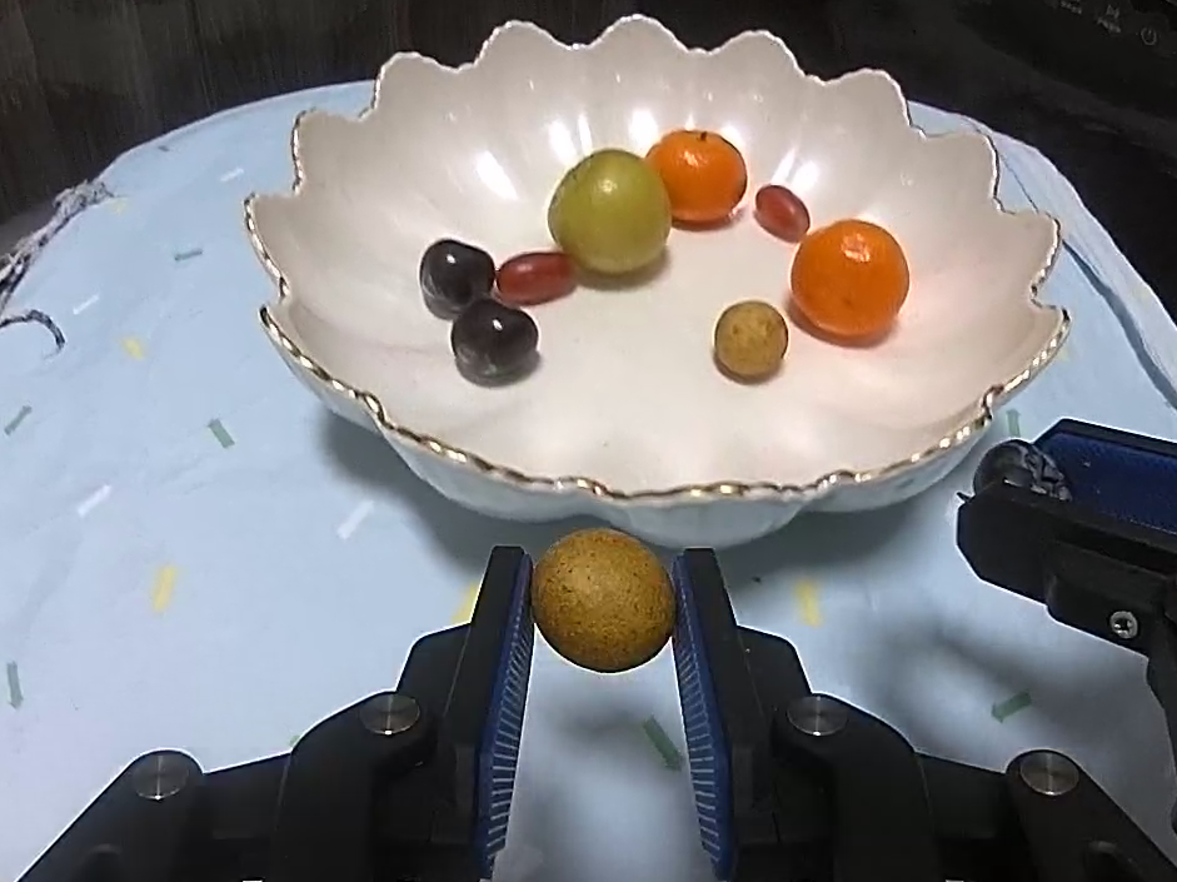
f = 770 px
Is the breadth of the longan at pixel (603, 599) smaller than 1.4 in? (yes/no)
yes

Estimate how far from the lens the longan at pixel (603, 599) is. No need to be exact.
~11 cm

